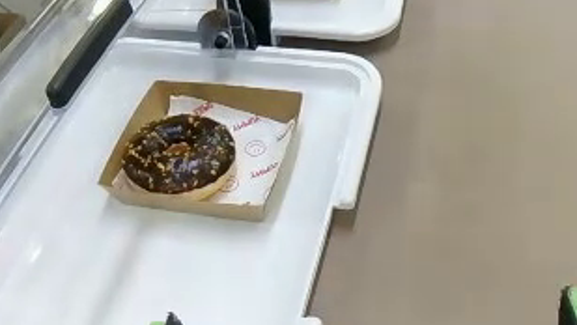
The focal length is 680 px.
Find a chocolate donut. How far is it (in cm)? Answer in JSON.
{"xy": [185, 154], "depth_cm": 54.0}
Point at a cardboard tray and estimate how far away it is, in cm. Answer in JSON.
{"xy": [271, 103], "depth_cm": 58.8}
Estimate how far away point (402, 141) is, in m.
0.580
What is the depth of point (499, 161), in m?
0.557
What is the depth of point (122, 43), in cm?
66.7
